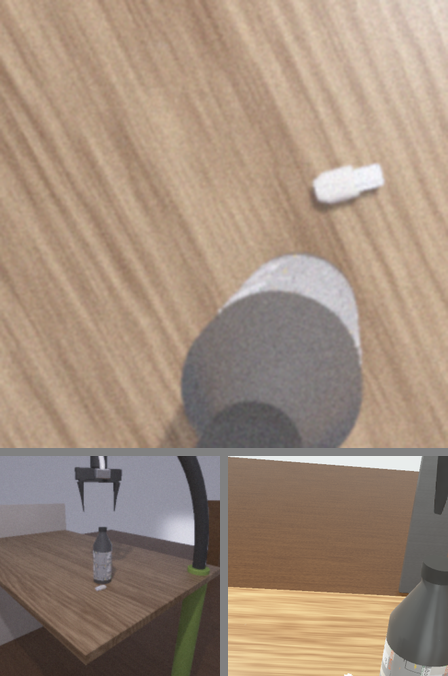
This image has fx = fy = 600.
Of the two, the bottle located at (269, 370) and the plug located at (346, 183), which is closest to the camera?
the bottle
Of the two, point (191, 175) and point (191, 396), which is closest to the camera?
point (191, 396)
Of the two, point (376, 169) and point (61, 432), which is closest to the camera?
point (376, 169)
